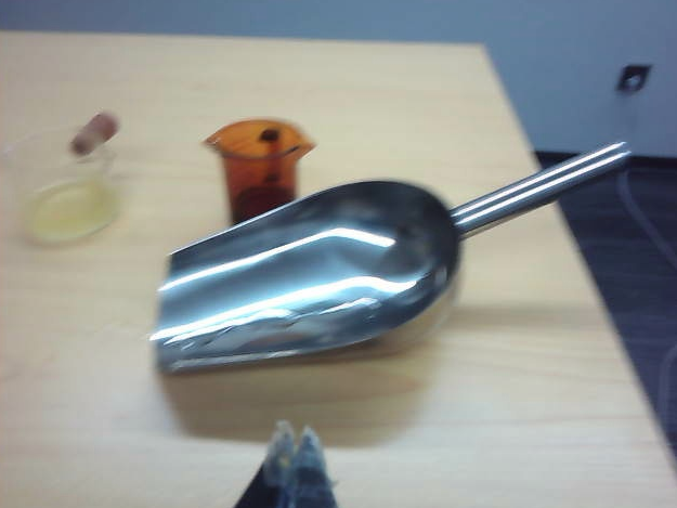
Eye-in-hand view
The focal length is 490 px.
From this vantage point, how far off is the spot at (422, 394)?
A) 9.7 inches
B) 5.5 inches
A
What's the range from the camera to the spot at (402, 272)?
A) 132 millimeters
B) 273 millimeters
B
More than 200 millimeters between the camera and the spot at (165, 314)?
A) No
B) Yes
B
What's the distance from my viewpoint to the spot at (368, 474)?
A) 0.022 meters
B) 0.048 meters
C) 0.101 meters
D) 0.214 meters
D
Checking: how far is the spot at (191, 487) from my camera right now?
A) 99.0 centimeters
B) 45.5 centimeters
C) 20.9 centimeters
C
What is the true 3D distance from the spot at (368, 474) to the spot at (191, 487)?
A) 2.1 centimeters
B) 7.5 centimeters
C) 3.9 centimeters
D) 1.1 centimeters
B
